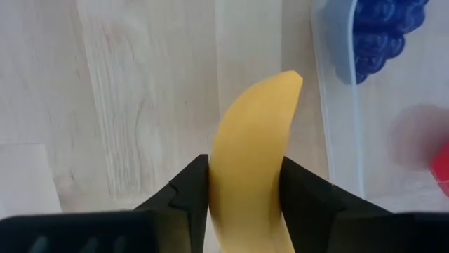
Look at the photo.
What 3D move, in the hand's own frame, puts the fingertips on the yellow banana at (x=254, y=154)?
0.0 inches right, 0.6 inches up, 0.7 inches back

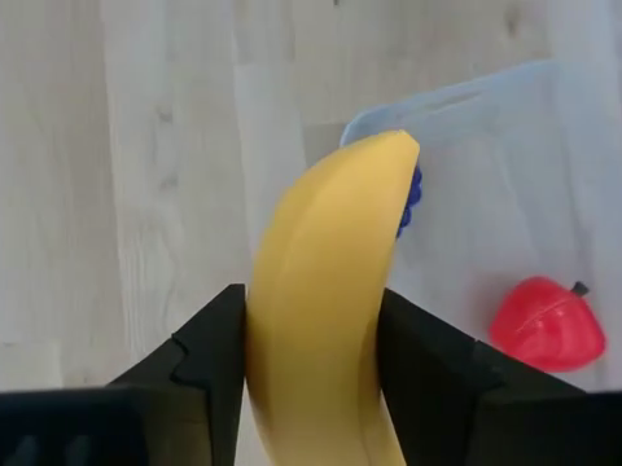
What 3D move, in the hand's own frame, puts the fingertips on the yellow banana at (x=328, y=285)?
0.0 inches right, 0.7 inches up, 0.8 inches back

